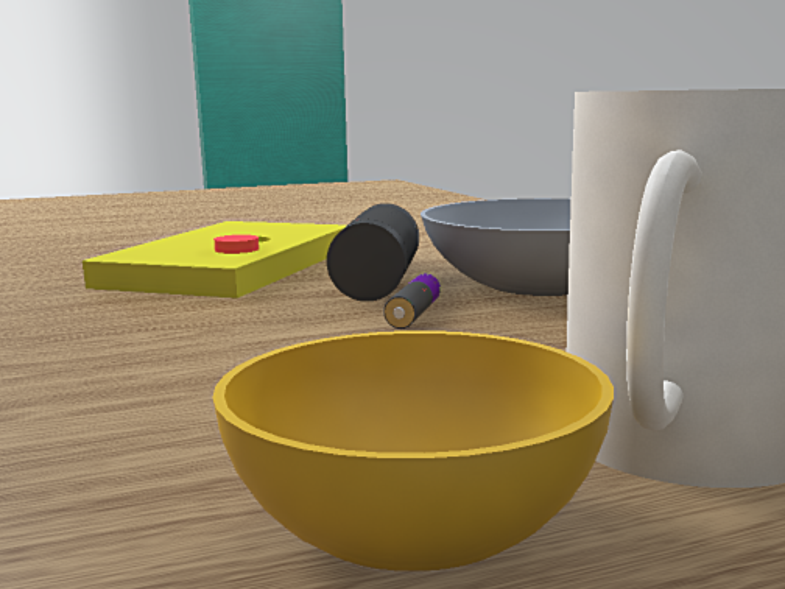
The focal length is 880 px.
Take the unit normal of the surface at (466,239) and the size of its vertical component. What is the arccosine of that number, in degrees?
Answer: approximately 70°
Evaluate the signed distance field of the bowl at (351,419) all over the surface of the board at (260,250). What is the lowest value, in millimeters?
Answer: approximately 281 millimeters
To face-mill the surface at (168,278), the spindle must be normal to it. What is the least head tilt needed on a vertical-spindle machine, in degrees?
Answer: approximately 90°
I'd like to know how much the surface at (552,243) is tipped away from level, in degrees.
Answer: approximately 70°
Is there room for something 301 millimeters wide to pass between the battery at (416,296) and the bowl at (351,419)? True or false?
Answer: false
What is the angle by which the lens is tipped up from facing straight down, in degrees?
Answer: approximately 78°
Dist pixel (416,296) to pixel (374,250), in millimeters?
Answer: approximately 64 millimeters
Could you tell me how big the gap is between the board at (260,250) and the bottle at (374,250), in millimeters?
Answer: approximately 39 millimeters
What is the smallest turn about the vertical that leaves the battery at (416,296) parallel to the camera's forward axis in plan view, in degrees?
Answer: approximately 15°
